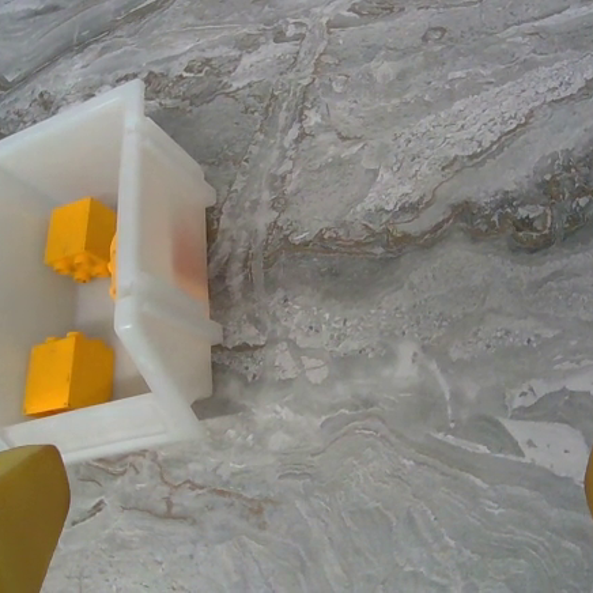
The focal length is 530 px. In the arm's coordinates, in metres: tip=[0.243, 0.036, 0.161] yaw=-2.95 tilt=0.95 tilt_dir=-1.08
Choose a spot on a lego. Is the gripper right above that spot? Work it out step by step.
Lego: at (70, 374)
Going straight down, the gripper lands at: (467, 495)
Error right in the image ~ -0.192 m
Error up in the image ~ 0.064 m
Image right, in the arm's axes = (cos(yaw), sin(yaw)) = (cos(-2.95), sin(-2.95)) = (-0.982, -0.190)
Image up, in the arm's axes = (-sin(yaw), cos(yaw)) = (0.190, -0.982)
Move = error right * image right + error up * image up = -0.192 * (-0.982, -0.190) + 0.064 * (0.190, -0.982) = (0.201, -0.026) m
New position = tip + move = (0.243, 0.036) + (0.201, -0.026) = (0.444, 0.010) m
Length of the move = sqrt(0.201**2 + (-0.026)**2) = 0.203 m
Lined up (within 0.02 m)? 0.203 >= 0.02, so no
